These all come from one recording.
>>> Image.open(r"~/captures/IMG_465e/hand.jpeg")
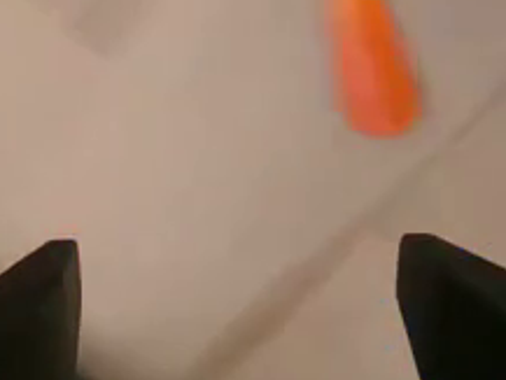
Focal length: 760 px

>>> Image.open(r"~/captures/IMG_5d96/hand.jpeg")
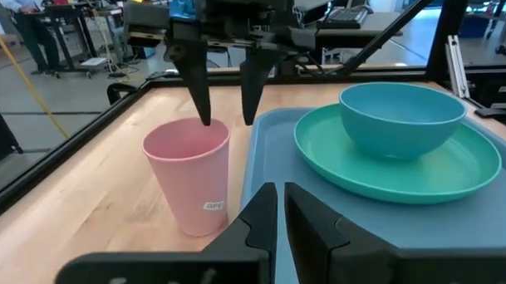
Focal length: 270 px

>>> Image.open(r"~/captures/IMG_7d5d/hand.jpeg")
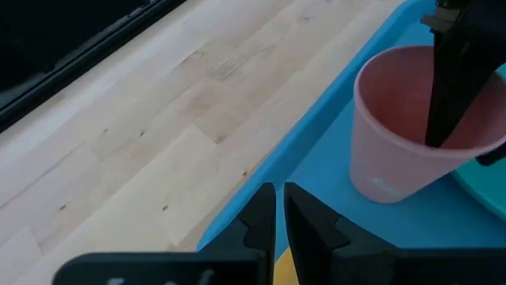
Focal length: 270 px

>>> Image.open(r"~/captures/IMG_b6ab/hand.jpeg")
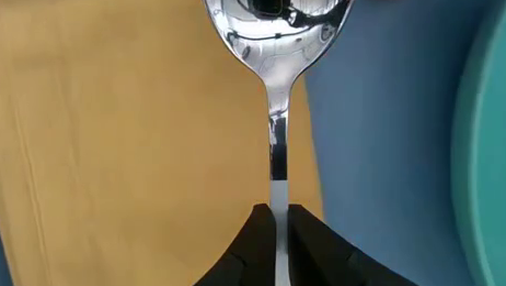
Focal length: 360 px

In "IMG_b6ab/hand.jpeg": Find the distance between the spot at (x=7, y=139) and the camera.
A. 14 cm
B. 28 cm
A
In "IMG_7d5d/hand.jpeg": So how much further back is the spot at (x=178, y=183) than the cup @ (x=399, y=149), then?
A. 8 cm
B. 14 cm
B
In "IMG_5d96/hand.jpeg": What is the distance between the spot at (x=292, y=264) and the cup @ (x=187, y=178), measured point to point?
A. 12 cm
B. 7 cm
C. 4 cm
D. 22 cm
A
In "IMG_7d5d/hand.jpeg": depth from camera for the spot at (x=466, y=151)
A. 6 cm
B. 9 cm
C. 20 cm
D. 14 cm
D
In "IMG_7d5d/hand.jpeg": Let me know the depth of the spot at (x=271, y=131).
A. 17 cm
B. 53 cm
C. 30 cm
C
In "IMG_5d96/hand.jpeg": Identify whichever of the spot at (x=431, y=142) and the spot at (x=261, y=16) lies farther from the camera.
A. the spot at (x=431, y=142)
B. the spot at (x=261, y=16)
A
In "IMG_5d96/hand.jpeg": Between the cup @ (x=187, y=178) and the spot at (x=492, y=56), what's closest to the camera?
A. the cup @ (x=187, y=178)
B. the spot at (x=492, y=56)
A
